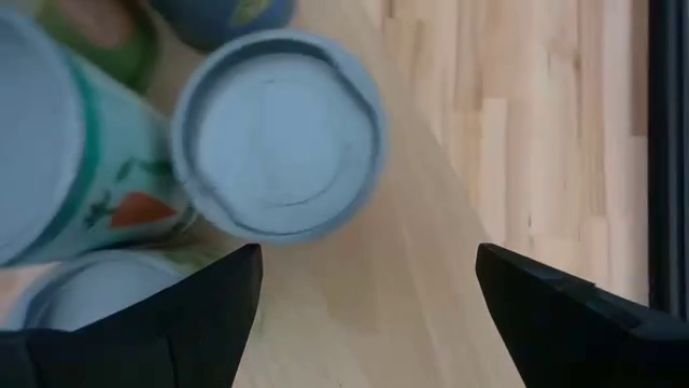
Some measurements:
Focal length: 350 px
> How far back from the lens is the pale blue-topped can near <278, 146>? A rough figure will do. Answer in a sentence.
Its depth is about 11 centimeters.
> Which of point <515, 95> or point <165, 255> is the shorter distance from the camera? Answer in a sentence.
I'd say point <165, 255>.
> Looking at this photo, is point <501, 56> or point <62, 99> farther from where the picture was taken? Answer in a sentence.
The farther one is point <501, 56>.
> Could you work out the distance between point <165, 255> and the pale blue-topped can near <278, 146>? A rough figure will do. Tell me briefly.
Somewhere around 5 centimeters.
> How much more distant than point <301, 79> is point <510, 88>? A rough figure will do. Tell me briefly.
23 centimeters.
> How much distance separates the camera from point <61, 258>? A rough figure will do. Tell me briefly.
Looks like 9 centimeters.
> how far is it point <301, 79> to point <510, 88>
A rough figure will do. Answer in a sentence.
I get 29 centimeters.
